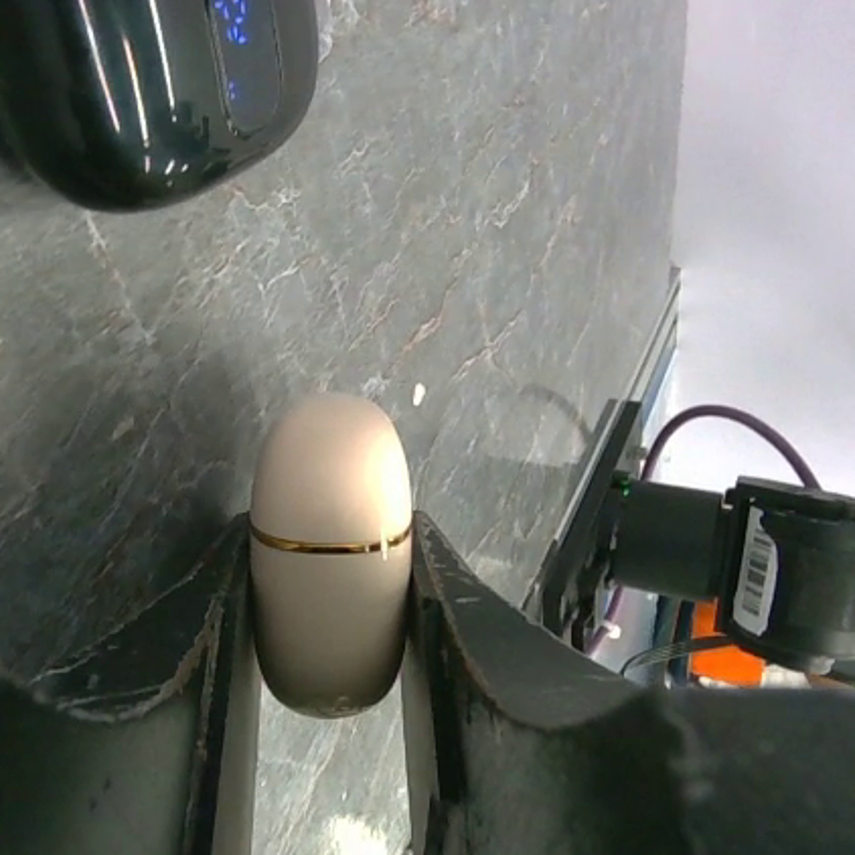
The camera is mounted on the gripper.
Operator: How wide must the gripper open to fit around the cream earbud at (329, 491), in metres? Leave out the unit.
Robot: 0.022
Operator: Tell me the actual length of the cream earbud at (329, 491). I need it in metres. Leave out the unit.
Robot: 0.046
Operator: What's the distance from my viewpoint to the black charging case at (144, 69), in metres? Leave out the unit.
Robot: 0.086
